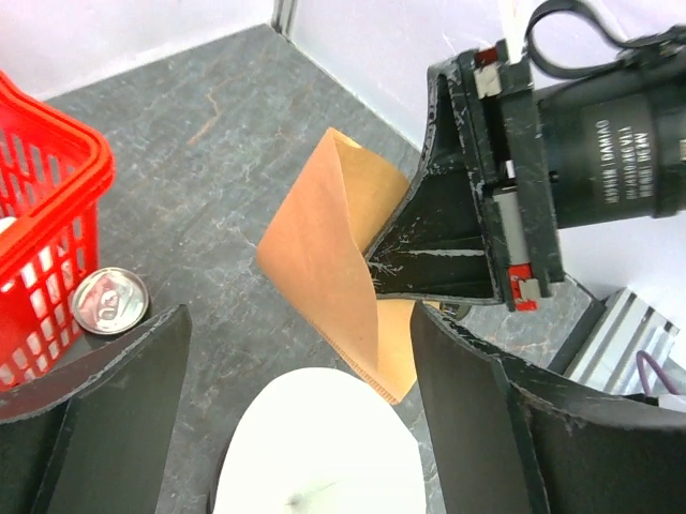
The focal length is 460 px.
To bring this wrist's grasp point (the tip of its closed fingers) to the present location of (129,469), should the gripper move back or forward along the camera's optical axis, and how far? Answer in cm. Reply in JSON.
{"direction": "back", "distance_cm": 5.6}

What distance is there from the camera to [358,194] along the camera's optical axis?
0.712 ft

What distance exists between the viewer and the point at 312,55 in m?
0.805

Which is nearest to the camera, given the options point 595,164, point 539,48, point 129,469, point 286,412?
point 129,469

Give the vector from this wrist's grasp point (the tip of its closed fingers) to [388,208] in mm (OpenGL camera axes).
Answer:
(34, 42, -70)

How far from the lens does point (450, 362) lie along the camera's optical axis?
11.4 cm

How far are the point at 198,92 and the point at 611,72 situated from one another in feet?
2.036

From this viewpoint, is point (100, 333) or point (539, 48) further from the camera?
point (539, 48)

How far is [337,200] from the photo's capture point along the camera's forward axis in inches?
8.43

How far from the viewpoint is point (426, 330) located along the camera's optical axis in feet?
0.444

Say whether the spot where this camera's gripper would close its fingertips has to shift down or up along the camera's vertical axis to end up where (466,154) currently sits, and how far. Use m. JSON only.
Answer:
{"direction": "up", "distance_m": 0.058}

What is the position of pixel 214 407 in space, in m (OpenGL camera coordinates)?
(-0.129, -0.151, -0.455)

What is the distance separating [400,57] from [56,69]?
1.643 feet

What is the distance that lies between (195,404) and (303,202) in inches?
12.25

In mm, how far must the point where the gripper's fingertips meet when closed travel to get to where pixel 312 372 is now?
126

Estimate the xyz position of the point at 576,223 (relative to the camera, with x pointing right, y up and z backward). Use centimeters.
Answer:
(8.9, 1.3, -18.5)

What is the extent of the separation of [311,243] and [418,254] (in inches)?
2.11

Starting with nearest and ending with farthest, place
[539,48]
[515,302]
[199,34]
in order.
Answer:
[515,302] < [539,48] < [199,34]

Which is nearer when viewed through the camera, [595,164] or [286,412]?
[595,164]

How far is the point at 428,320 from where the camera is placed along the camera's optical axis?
13.2 cm

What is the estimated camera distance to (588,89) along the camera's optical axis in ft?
0.561

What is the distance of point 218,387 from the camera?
467 mm

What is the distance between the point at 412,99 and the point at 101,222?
51.4 centimetres

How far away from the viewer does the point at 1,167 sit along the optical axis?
1.145 ft

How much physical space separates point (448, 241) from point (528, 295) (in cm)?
4.3

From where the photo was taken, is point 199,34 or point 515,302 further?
point 199,34

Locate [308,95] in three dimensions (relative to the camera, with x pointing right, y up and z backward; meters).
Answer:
(-0.057, 0.260, -0.742)
